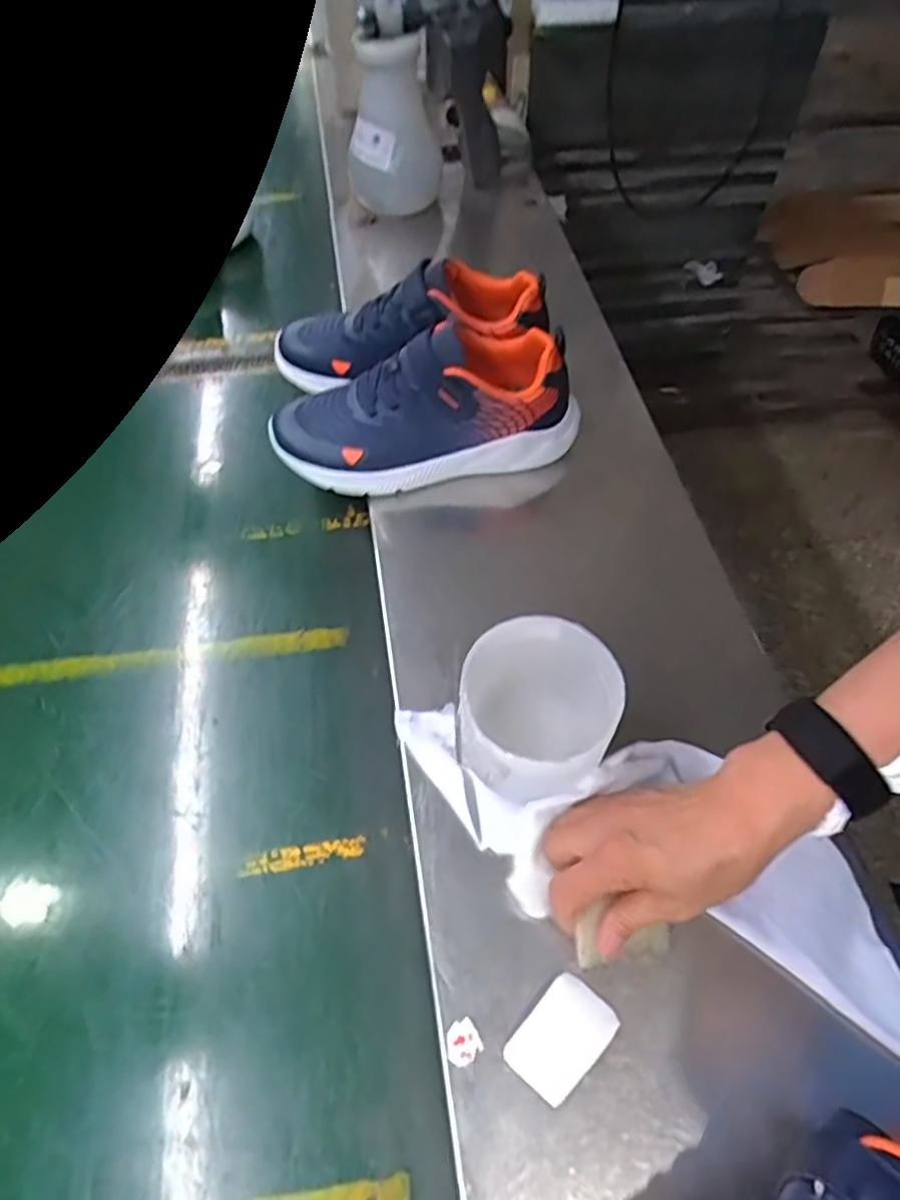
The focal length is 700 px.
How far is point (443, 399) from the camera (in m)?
0.526
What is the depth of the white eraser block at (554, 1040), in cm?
37.1
